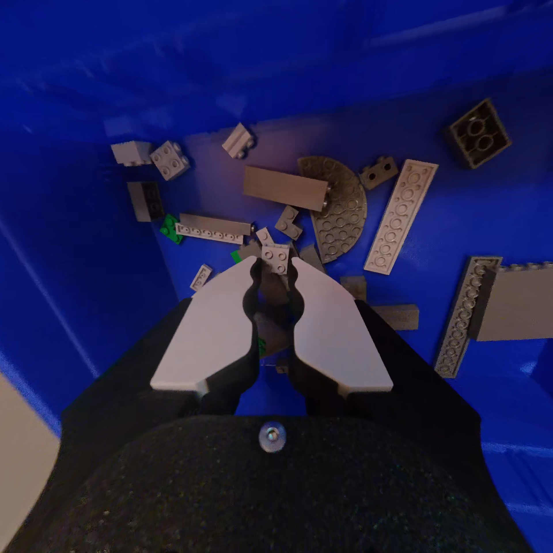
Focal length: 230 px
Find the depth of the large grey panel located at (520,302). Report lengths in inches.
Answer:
5.3
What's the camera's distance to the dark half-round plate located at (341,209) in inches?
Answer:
5.4
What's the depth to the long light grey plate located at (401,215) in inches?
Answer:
5.2
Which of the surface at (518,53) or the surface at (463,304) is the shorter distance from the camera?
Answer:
surface at (518,53)
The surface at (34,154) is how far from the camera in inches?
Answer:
4.1
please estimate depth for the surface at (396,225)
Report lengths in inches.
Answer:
5.3
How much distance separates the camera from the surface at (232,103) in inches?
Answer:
4.0
